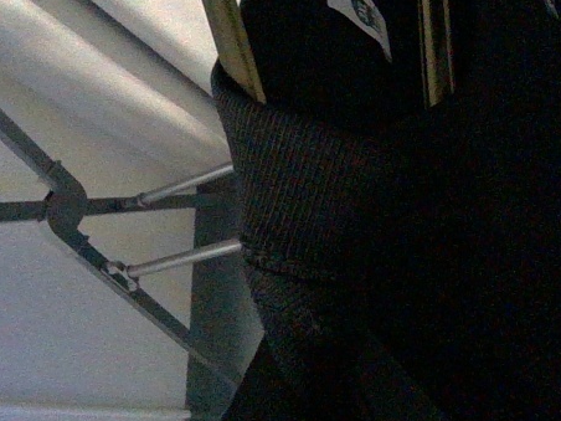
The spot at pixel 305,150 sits 0.065 m from the camera.
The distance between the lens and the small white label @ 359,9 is 0.133 m.
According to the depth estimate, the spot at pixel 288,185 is 0.066 m from the camera.
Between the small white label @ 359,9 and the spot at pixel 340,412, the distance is 0.105 m.
